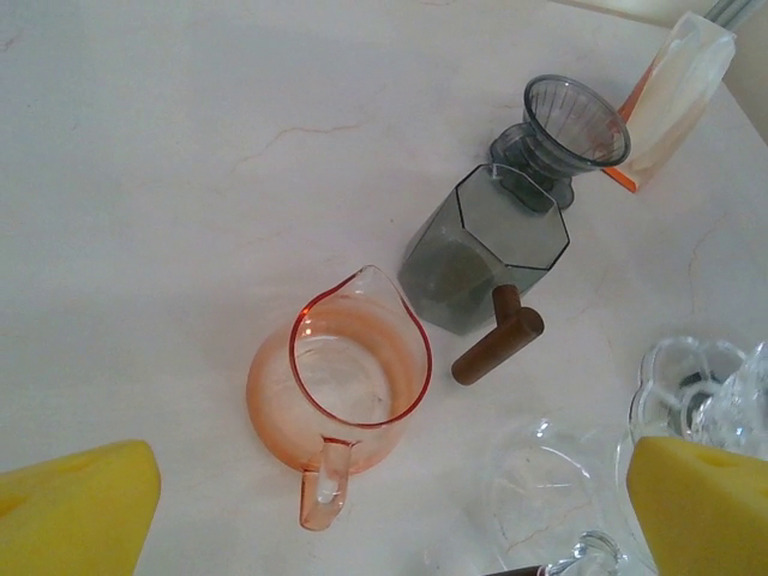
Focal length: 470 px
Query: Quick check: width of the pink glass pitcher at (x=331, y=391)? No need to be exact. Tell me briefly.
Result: It measures about 121 millimetres.
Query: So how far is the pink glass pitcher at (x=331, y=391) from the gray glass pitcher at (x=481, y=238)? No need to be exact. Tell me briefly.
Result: Roughly 138 millimetres in a straight line.
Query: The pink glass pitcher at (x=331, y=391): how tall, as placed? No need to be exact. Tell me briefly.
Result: Its top is 87 millimetres up.
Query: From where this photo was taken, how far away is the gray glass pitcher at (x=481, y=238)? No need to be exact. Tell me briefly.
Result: About 285 millimetres from the camera.
